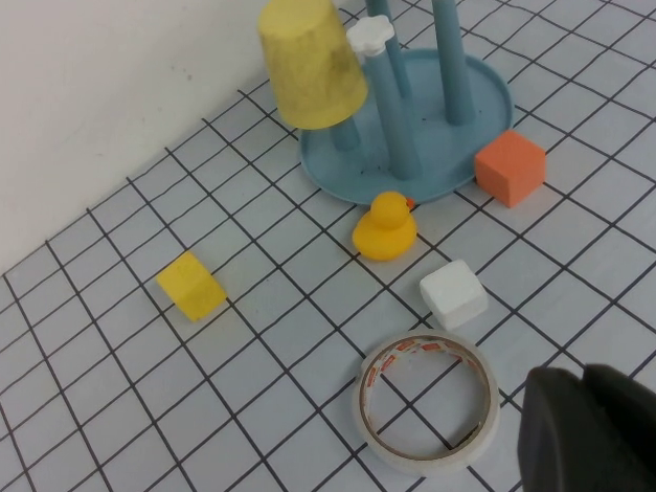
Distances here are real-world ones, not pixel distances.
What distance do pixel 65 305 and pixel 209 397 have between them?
18.2cm

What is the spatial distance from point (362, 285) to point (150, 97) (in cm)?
28.8

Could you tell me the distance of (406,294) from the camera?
467 mm

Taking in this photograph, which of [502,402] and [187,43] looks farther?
[187,43]

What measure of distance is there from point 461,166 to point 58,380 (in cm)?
36.8

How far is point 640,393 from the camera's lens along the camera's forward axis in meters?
0.101

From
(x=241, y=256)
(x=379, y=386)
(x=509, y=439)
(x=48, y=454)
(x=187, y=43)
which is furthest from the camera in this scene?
(x=187, y=43)

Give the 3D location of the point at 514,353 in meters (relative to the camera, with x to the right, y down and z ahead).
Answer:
(0.122, 0.070, 0.418)

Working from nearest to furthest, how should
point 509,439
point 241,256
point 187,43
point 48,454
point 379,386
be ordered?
point 509,439 < point 379,386 < point 48,454 < point 241,256 < point 187,43

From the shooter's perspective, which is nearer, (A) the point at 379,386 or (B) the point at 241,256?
(A) the point at 379,386

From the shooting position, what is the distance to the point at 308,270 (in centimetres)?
50.6

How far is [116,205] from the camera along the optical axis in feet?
2.026

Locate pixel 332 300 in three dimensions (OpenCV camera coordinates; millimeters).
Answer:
(3, 42, 483)

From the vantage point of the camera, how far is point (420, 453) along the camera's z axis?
39.6cm

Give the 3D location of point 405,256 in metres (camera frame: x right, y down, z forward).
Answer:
(0.059, 0.008, 0.487)

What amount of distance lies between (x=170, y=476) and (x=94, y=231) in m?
0.265

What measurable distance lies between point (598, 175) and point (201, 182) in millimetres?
346

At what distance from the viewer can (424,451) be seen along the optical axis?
397 millimetres

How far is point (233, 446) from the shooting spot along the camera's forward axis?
0.435 meters

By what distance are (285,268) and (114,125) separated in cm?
22.7

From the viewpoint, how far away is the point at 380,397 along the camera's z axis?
0.426 meters

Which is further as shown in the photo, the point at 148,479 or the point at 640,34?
the point at 640,34

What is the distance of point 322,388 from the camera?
44.2 cm
